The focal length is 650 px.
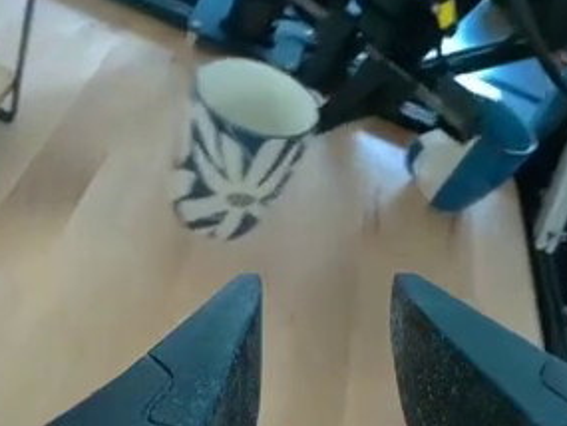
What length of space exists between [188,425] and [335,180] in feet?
1.892

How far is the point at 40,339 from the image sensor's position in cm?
41.0

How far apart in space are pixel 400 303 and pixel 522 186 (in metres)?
0.705

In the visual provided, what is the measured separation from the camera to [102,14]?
654 mm

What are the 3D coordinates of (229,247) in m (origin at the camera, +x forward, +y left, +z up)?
(0.522, 0.044, -0.028)

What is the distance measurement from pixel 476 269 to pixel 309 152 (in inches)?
7.78

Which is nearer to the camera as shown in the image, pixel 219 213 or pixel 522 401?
pixel 522 401

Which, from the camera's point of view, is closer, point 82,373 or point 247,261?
point 82,373

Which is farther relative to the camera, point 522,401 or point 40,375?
point 40,375

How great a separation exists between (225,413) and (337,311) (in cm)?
46.2

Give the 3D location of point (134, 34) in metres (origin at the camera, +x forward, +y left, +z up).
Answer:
(0.653, 0.154, 0.184)

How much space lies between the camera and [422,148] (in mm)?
618

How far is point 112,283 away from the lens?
45.8cm

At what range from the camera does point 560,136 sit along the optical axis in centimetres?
71.2

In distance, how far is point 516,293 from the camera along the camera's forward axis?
2.073ft

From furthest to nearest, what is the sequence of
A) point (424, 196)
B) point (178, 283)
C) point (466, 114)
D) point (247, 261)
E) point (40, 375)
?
point (424, 196) > point (247, 261) > point (178, 283) > point (466, 114) > point (40, 375)

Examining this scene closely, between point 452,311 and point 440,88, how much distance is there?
0.362 metres

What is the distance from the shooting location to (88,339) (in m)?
0.424

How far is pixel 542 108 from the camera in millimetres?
742

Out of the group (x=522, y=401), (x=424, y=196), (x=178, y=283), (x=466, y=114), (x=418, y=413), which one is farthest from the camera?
(x=424, y=196)

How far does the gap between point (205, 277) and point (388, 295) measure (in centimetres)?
16.5

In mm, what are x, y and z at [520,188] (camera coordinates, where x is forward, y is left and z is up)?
(757, -275, 29)

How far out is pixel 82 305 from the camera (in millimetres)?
438
